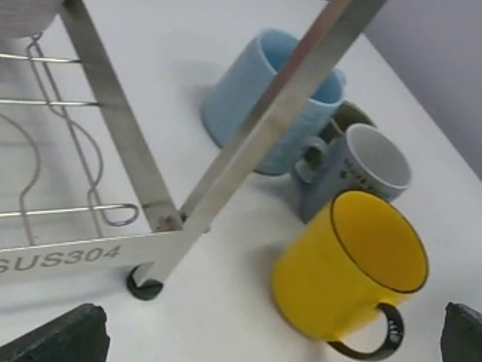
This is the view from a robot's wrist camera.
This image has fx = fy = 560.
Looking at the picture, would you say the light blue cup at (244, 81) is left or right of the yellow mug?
left
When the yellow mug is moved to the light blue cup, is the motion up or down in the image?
up
